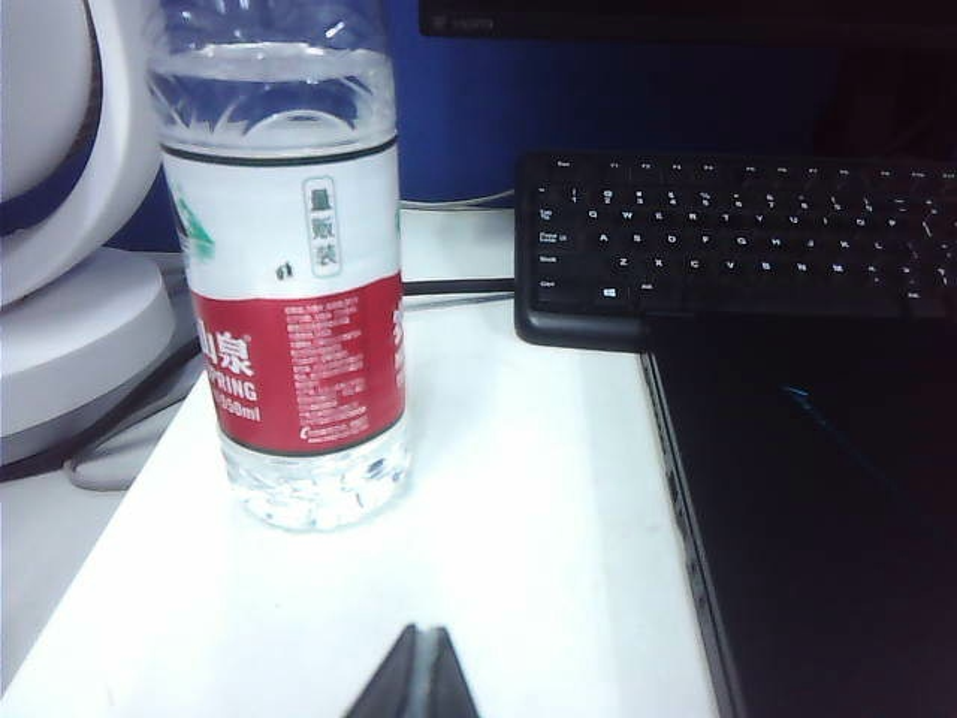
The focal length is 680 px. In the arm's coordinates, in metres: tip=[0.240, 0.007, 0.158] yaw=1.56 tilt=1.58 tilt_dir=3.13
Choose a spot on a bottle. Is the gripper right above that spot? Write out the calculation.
Bottle: at (274, 96)
Going straight down, the gripper lands: below the picture
Offset right in the picture: about -0.043 m
Offset up in the picture: about 0.107 m
Picture right, in the arm's axes = (cos(yaw), sin(yaw)) = (cos(1.56), sin(1.56)) = (0.011, 1.000)
Picture up, in the arm's axes = (-sin(yaw), cos(yaw)) = (-1.000, 0.011)
Move = offset right * picture right + offset up * picture up = -0.043 * (0.011, 1.000) + 0.107 * (-1.000, 0.011) = (-0.107, -0.042) m
Target = tip + move = (0.240, 0.007) + (-0.107, -0.042) = (0.133, -0.035) m
Distance to move = sqrt((-0.107)^2 + (-0.042)^2) = 0.115 m
Lined up (within 0.02 m)? 0.115 >= 0.02, so no
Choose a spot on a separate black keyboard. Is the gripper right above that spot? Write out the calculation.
Separate black keyboard: at (625, 240)
Going straight down, the gripper lands: below the picture
Offset right in the picture: about 0.079 m
Offset up in the picture: about 0.295 m
Picture right, in the arm's axes = (cos(yaw), sin(yaw)) = (cos(1.56), sin(1.56)) = (0.011, 1.000)
Picture up, in the arm's axes = (-sin(yaw), cos(yaw)) = (-1.000, 0.011)
Move = offset right * picture right + offset up * picture up = 0.079 * (0.011, 1.000) + 0.295 * (-1.000, 0.011) = (-0.294, 0.082) m
Target = tip + move = (0.240, 0.007) + (-0.294, 0.082) = (-0.054, 0.089) m
Distance to move = sqrt((-0.294)^2 + 0.082^2) = 0.305 m
Lined up (within 0.02 m)? 0.305 >= 0.02, so no
